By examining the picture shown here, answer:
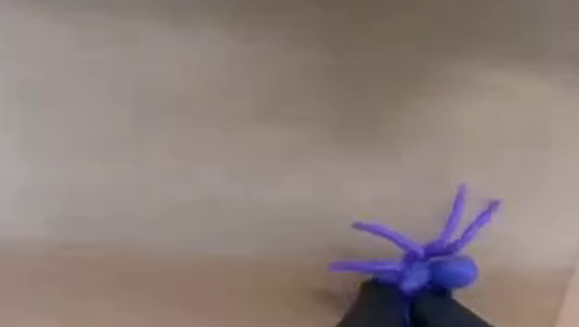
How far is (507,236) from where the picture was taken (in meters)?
0.101

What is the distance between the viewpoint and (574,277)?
0.103 meters

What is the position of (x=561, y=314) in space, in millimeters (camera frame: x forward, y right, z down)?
(106, 50, 28)

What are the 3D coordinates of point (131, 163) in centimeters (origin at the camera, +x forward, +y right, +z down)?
(9.9, -2.5, 0.0)

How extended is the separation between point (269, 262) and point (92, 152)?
0.110 feet

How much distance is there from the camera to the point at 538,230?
100 millimetres

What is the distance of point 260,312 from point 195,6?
5.2cm

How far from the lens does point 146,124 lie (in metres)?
0.097

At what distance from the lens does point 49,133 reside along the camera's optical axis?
0.098m

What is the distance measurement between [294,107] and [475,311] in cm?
5.0

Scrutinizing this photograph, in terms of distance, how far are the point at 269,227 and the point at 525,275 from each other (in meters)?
0.046

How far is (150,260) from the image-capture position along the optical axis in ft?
0.342

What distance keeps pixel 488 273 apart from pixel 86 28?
76mm

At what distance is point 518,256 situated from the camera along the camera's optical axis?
0.335 ft

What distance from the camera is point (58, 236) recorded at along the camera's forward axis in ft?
0.338

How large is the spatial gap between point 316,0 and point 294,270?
0.146ft

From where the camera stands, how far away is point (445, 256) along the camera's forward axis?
102 millimetres

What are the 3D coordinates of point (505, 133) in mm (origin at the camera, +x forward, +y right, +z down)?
(95, 35, -5)
